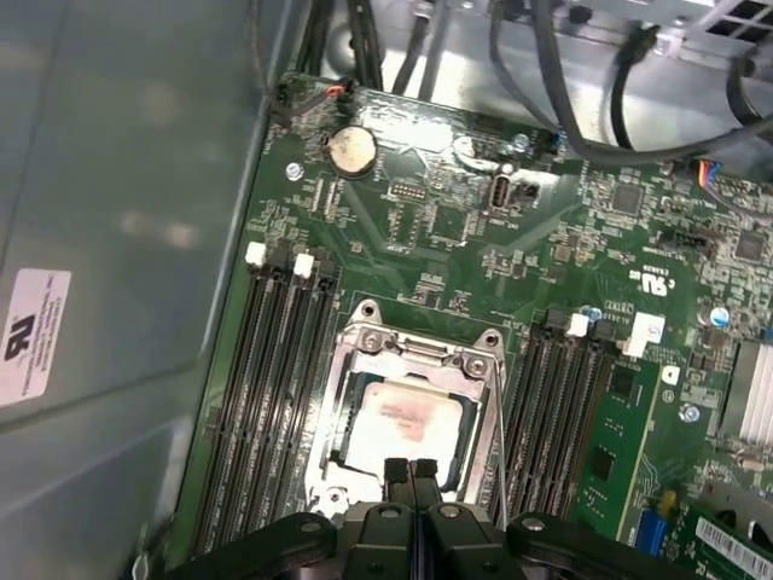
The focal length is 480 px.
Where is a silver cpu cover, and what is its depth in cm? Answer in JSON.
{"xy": [408, 395], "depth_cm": 20.3}
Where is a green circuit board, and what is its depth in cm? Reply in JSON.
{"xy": [616, 244], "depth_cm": 21.1}
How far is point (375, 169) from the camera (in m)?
0.212
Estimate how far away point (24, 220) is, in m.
0.094
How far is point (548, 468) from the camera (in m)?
0.207
